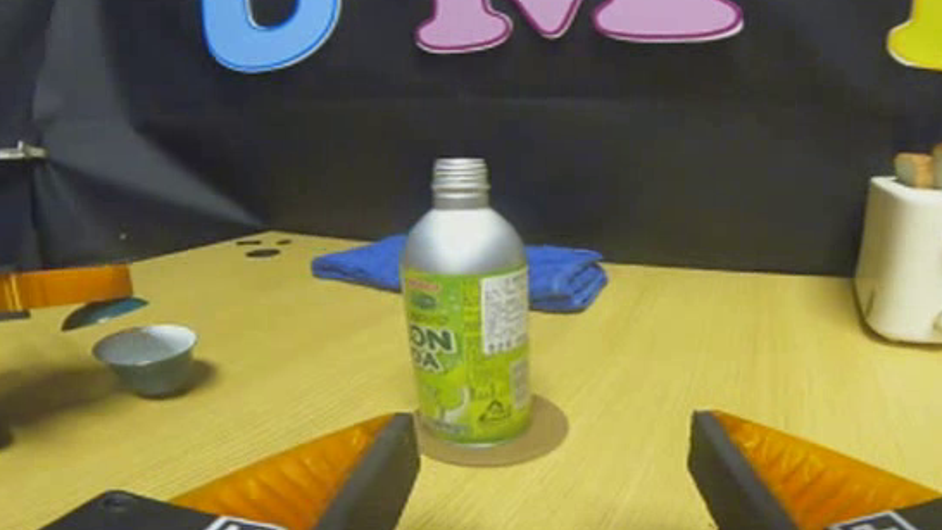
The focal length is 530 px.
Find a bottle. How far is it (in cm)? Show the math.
Pixel: (468, 311)
Edge pixels: (402, 304), (528, 297)
Span in the image = sqrt((528 - 402)**2 + (304 - 297)**2) = 126 px
Actual span ~ 6.3 cm
Depth = focal length * actual span / span in the image = 530 * 6.3 / 126 = 26.5 cm
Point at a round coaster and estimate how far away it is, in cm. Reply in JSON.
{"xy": [544, 434], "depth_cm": 27.9}
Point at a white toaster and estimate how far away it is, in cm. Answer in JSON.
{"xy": [939, 258], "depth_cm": 33.7}
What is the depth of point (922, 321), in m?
0.35
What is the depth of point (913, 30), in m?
0.40
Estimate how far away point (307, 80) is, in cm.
64.6
